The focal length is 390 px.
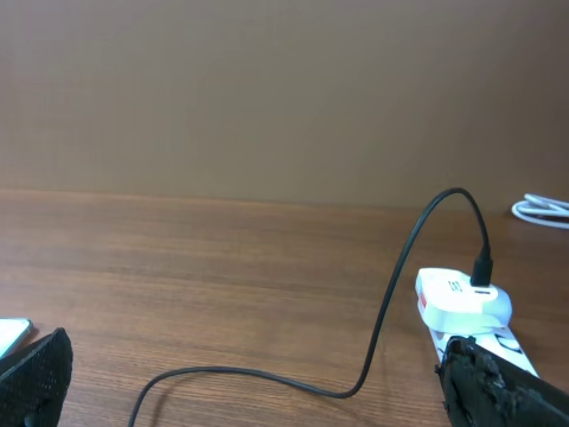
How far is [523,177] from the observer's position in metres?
0.61

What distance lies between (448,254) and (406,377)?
0.758 feet

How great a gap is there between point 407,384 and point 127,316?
10.48 inches

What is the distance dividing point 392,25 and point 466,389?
21.10 inches

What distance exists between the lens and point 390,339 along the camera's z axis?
1.200ft

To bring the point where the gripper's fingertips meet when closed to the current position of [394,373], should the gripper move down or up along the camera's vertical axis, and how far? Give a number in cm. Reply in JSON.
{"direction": "down", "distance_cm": 9.9}

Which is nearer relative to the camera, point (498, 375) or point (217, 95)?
point (498, 375)

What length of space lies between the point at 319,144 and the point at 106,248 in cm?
34.6

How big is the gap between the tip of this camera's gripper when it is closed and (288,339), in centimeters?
27.7

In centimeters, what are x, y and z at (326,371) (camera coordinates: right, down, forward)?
(3.5, 13.3, 32.6)

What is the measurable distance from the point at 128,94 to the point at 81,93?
0.261 ft

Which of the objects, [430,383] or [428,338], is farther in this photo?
[428,338]

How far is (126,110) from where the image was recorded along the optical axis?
0.59m

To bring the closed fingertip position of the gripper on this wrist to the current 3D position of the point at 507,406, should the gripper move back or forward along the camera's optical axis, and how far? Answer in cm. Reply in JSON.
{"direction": "back", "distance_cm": 2.0}

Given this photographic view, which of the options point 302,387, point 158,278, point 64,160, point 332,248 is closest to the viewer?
point 302,387

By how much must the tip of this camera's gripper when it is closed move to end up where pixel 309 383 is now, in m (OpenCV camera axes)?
(0.027, 0.104, 0.220)

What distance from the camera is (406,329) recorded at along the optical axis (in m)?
0.38

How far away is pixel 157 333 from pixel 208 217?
0.25 meters

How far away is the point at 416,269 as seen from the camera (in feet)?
1.56

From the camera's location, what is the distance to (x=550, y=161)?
1.949ft

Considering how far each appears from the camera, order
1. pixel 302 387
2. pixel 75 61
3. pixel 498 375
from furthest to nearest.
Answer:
pixel 75 61 > pixel 302 387 > pixel 498 375

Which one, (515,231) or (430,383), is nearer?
(430,383)

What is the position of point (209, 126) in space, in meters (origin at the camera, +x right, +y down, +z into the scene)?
(-0.119, -0.137, 0.599)

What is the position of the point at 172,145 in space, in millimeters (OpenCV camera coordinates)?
(-183, -111, 617)

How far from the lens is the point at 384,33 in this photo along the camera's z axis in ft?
1.74

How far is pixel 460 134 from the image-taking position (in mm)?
585

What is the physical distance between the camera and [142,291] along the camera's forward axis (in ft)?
1.36
